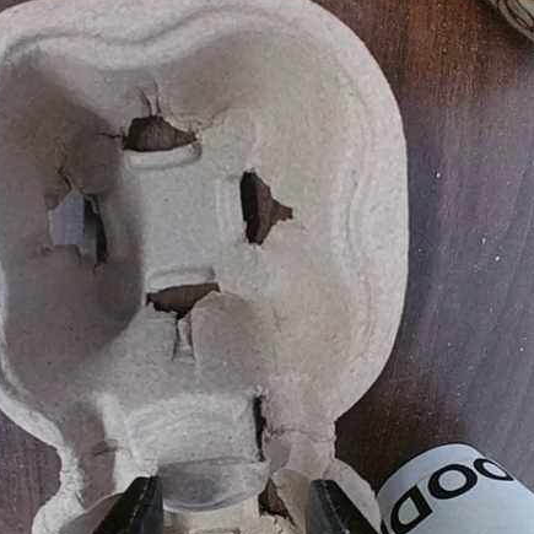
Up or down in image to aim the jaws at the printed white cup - down
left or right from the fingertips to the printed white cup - right
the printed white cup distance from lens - 11 cm
